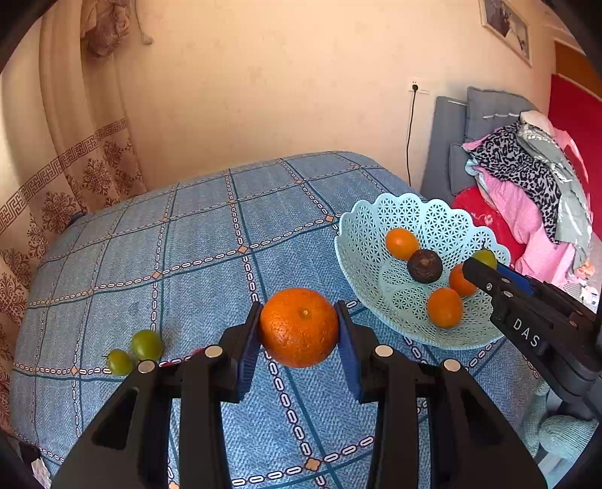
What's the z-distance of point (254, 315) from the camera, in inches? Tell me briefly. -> Point (254, 315) has a depth from the camera of 4.0 inches.
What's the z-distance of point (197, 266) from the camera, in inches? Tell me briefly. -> Point (197, 266) has a depth from the camera of 10.9 inches.
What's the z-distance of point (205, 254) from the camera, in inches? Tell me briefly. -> Point (205, 254) has a depth from the camera of 11.5 inches.
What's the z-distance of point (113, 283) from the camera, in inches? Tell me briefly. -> Point (113, 283) has a depth from the camera of 9.8 inches.
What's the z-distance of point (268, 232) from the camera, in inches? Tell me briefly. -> Point (268, 232) has a depth from the camera of 12.5 inches.
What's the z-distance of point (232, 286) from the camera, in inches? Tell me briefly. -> Point (232, 286) has a depth from the camera of 10.1 inches.
